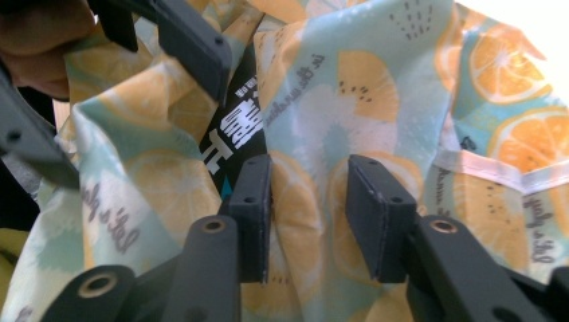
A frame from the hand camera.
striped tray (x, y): no striped tray visible
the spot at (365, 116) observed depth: 13 centimetres
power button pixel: can't see any power button
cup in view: no
